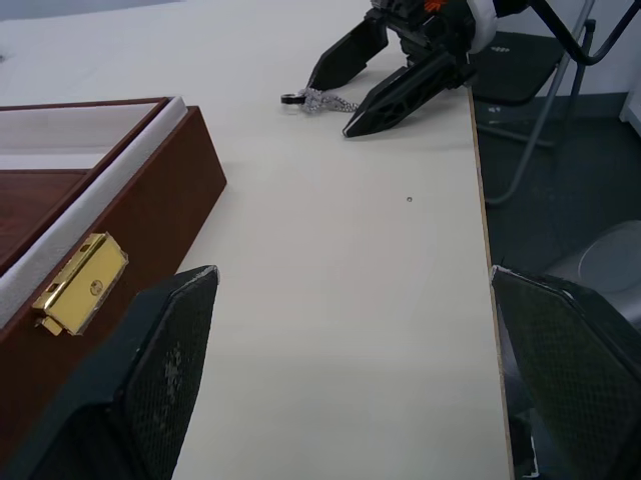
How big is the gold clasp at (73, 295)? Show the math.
Real span: about 3.7 cm
Edge pixels: (50, 330), (112, 237)
Span in pixels = sqrt((112 - 50)^2 + (330 - 237)^2) = 112 px
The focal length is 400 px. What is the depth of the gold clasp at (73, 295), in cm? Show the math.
Depth = focal length * real span / span in pixels = 400 * 3.7 / 112 = 13.2 cm
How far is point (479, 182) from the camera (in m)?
0.205
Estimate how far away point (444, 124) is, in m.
0.247
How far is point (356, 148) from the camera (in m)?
0.244
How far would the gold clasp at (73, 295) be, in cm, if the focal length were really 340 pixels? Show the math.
Depth = focal length * real span / span in pixels = 340 * 3.7 / 112 = 11.2 cm
